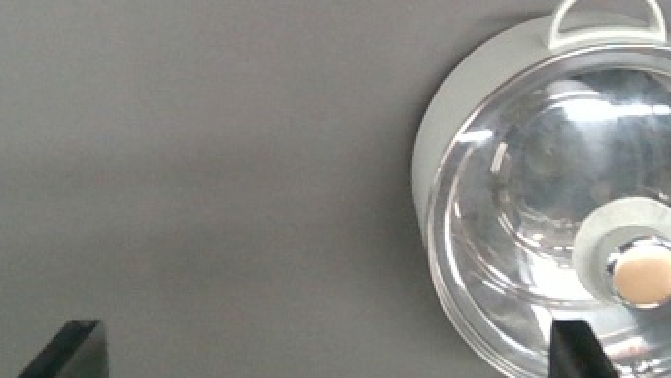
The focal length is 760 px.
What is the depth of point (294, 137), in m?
0.598
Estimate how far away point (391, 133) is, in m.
0.597
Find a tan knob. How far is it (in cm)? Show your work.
Position in the image: (644, 273)
Edge pixels: (646, 242), (646, 304)
Span in pixels = 304 - 242 = 62 px
True span ≈ 3.5 cm
Distance from the camera = focal length × true span / span in pixels = 760 × 3.5 / 62 = 42.9 cm
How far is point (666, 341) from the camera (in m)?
0.491
